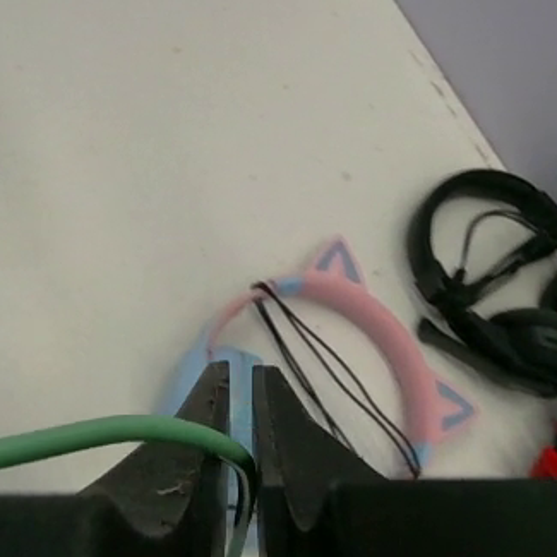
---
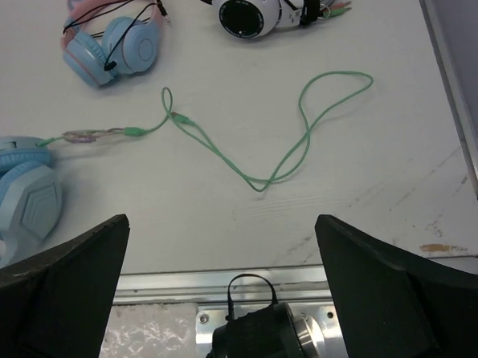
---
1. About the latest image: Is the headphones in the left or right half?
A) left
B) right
A
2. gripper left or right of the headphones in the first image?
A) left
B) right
A
